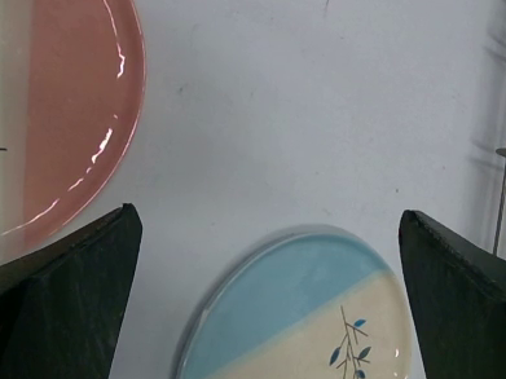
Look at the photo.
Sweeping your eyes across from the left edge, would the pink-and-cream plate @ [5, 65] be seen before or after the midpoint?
before

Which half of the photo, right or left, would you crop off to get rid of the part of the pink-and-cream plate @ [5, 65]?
left

